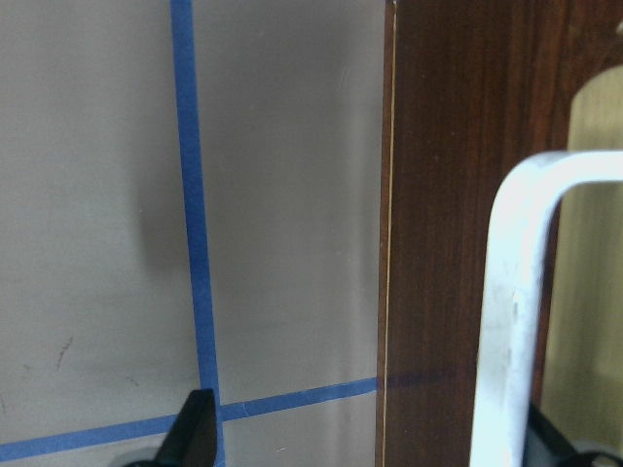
The photo places the white U-shaped handle near (510, 292) at a depth of 12.3 centimeters.
The photo places the spot at pixel (209, 284) at a depth of 24.5 centimeters.
The photo places the spot at pixel (601, 433) at a depth of 12.7 centimeters.
The photo places the spot at pixel (285, 157) at a depth of 24.4 centimeters.
The photo places the spot at pixel (176, 75) at a depth of 22.1 centimeters.
